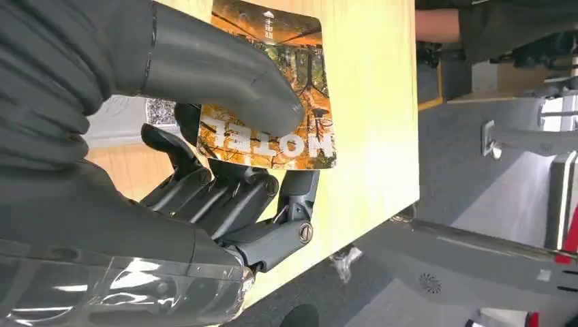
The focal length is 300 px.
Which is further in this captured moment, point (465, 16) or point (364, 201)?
point (465, 16)

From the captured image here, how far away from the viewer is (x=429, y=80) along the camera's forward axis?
7.197 feet

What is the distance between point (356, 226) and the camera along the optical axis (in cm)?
42.8

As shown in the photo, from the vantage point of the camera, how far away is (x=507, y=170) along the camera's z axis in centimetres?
371.8

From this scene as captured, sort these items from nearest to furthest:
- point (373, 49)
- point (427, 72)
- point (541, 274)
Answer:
1. point (373, 49)
2. point (541, 274)
3. point (427, 72)

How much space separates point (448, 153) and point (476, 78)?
70.6 centimetres

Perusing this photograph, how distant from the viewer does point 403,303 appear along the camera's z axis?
2.193 metres

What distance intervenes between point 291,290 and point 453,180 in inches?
77.97

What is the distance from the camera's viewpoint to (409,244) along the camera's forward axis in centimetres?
140.3

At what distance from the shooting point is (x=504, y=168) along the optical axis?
3651 mm

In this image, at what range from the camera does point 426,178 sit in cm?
227.3

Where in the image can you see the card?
(315, 92)

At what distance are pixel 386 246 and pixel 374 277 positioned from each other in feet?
1.921

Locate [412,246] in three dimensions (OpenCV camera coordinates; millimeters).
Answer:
(578, 381, 1384)

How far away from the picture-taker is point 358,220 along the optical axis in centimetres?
43.2

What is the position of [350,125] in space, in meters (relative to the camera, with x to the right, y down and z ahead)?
(0.081, -0.054, 0.396)

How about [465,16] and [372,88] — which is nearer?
[372,88]

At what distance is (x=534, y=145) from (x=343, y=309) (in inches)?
100.60
